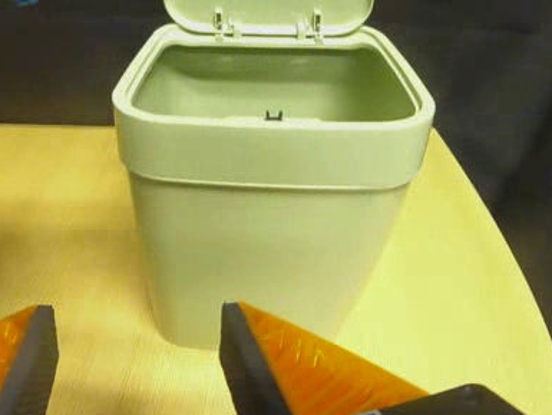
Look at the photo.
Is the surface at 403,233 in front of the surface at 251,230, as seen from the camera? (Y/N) N
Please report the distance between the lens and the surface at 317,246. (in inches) ~12.0 in
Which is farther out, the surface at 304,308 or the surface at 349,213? the surface at 304,308
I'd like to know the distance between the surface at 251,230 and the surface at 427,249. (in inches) ~12.8 in
